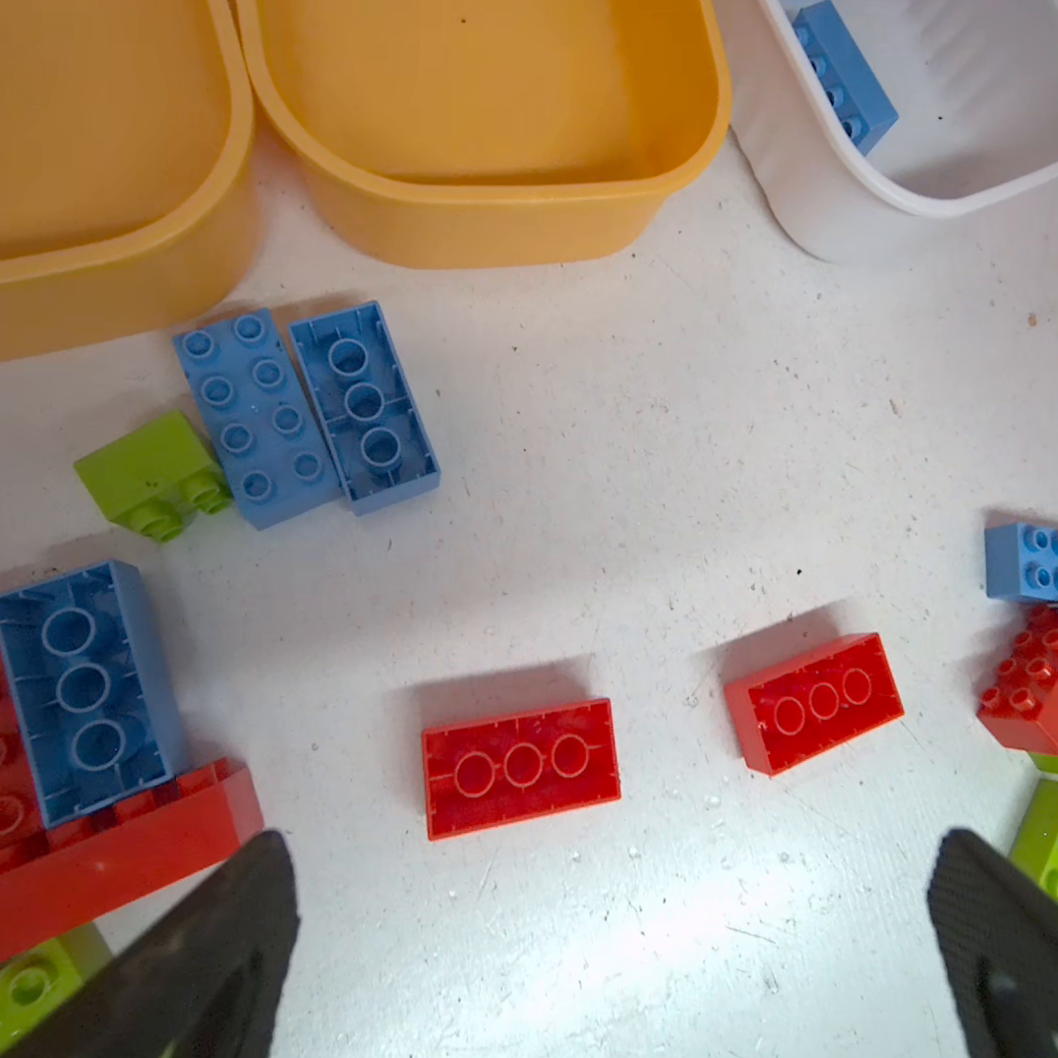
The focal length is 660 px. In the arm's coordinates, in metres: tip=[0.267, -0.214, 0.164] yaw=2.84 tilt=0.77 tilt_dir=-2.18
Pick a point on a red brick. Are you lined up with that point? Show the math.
Red brick: at (522, 765)
Where the gripper would land if lowered vertically: (489, 771)
Offset right in the picture ≈ 0.011 m
Offset up in the picture ≈ 0.001 m
Picture right, in the arm's axes = (cos(yaw), sin(yaw)) = (cos(2.84), sin(2.84)) = (-0.955, 0.297)
Picture up, in the arm's axes = (-sin(yaw), cos(yaw)) = (-0.297, -0.955)
Move = offset right * picture right + offset up * picture up = 0.011 * (-0.955, 0.297) + 0.001 * (-0.297, -0.955) = (-0.011, 0.002) m
Goal = tip + move = (0.267, -0.214) + (-0.011, 0.002) = (0.256, -0.212) m
Length of the move = sqrt((-0.011)^2 + 0.002^2) = 0.011 m
Lined up (within 0.02 m)? 0.011 < 0.02, so yes
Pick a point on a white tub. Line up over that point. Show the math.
White tub: at (940, 205)
Where the gripper would land if lowered vertically: (489, 771)
Offset right in the picture ≈ 0.162 m
Offset up in the picture ≈ 0.197 m
Picture right, in the arm's axes = (cos(yaw), sin(yaw)) = (cos(2.84), sin(2.84)) = (-0.955, 0.297)
Picture up, in the arm's axes = (-sin(yaw), cos(yaw)) = (-0.297, -0.955)
Move = offset right * picture right + offset up * picture up = 0.162 * (-0.955, 0.297) + 0.197 * (-0.297, -0.955) = (-0.213, -0.140) m
Goal = tip + move = (0.267, -0.214) + (-0.213, -0.140) = (0.054, -0.354) m
Length of the move = sqrt((-0.213)^2 + (-0.140)^2) = 0.255 m
Lined up to begin with (within 0.02 m)? 0.255 >= 0.02, so no
